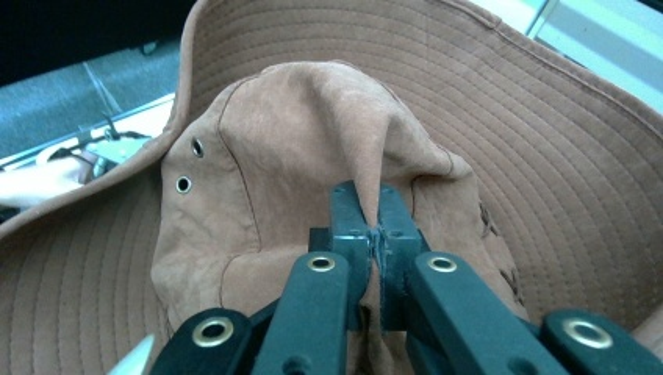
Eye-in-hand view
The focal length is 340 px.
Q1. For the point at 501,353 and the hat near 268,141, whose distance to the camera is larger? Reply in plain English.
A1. Of the point at 501,353 and the hat near 268,141, the one with the larger depth is the hat near 268,141.

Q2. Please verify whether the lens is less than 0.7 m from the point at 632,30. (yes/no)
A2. No.

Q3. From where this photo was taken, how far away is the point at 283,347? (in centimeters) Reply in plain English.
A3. Along the camera's viewing axis, the point at 283,347 is 5.2 cm out.

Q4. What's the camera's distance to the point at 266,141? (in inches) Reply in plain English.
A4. The distance between the lens and the point at 266,141 is 5.7 in.

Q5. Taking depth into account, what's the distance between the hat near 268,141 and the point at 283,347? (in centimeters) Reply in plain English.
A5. The hat near 268,141 and the point at 283,347 are 10.5 cm apart.

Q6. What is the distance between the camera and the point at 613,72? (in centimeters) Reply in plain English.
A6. From the viewpoint of this photo, the point at 613,72 is 112.7 cm away.

